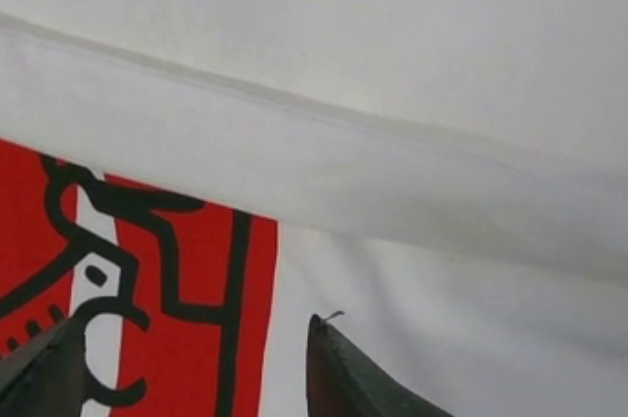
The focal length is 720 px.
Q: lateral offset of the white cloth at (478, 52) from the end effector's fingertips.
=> 3 in to the right, more or less.
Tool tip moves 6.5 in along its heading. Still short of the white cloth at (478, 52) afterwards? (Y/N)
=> N
